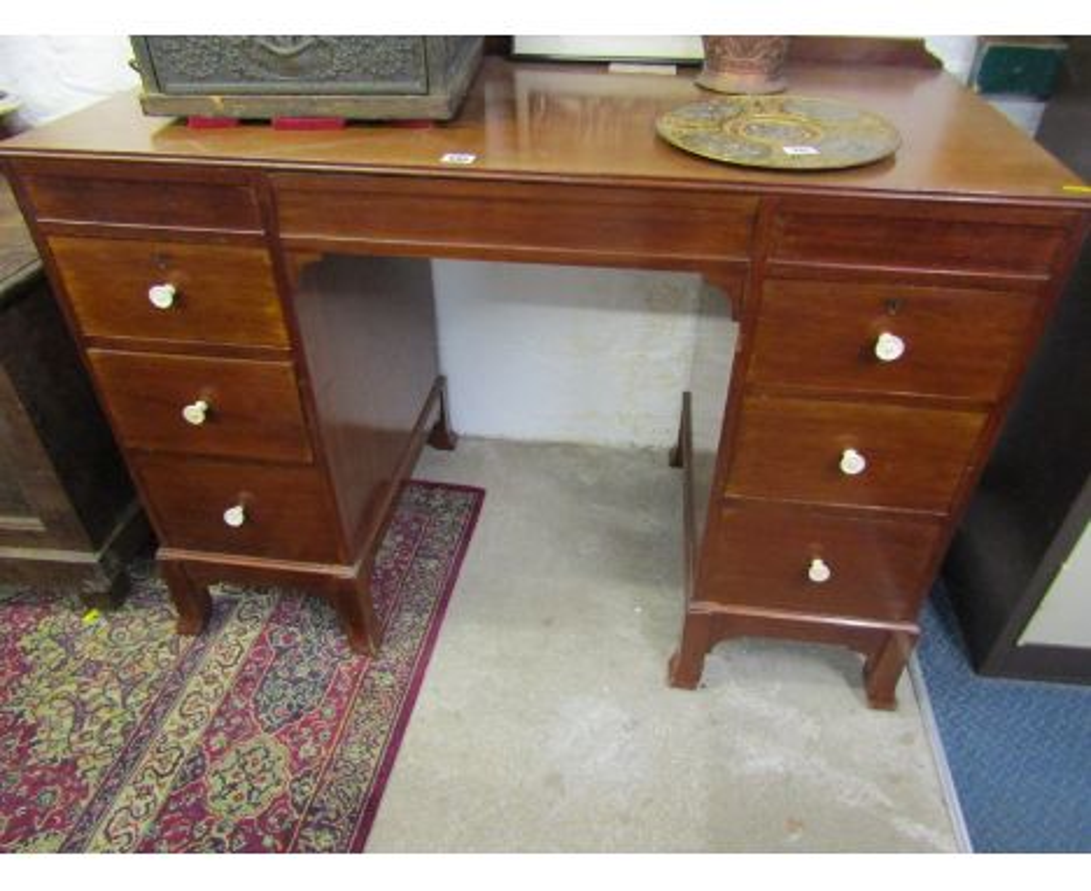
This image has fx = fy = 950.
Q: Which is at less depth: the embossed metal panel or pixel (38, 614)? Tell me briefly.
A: The closer one is the embossed metal panel.
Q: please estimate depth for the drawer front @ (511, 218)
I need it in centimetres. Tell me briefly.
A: Approximately 119 centimetres.
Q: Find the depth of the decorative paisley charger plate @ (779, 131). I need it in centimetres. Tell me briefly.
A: Around 123 centimetres.
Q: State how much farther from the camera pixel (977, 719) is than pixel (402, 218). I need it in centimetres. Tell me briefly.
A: Depth difference is 36 centimetres.
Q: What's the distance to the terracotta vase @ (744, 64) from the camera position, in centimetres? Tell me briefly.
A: 137 centimetres.
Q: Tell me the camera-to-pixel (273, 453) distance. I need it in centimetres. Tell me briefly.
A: It's 144 centimetres away.
